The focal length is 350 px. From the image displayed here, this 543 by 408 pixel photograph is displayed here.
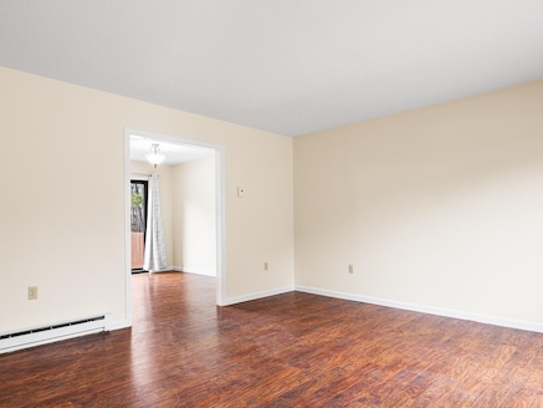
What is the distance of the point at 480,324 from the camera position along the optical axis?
3.68 m

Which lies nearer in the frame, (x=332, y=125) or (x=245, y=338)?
(x=245, y=338)

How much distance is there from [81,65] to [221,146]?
1972mm

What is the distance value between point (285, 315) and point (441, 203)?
2190mm

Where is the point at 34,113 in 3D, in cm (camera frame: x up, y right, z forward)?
(79, -210, 309)

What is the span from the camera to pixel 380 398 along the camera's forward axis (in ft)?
7.05

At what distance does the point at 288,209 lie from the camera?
553 cm

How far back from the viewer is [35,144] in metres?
3.09

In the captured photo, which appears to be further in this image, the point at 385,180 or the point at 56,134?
the point at 385,180

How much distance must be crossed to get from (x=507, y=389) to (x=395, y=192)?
2559mm

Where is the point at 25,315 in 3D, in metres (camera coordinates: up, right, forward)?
(-0.97, -2.14, 2.95)

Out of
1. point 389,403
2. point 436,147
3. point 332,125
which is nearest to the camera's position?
point 389,403

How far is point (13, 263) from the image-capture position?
9.53ft

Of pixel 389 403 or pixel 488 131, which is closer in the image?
pixel 389 403

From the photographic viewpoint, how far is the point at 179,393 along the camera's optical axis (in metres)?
2.18

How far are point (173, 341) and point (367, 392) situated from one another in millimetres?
1774

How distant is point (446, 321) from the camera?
379 centimetres

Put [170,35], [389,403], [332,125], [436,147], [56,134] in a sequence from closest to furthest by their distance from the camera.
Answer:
[389,403] → [170,35] → [56,134] → [436,147] → [332,125]

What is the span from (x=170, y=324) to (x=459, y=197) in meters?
3.43

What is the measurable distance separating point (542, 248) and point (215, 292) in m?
4.08

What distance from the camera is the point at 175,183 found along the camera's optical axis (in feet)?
26.4

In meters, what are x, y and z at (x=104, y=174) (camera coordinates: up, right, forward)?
(0.29, -1.68, 3.51)

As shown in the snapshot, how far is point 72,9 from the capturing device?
7.06ft
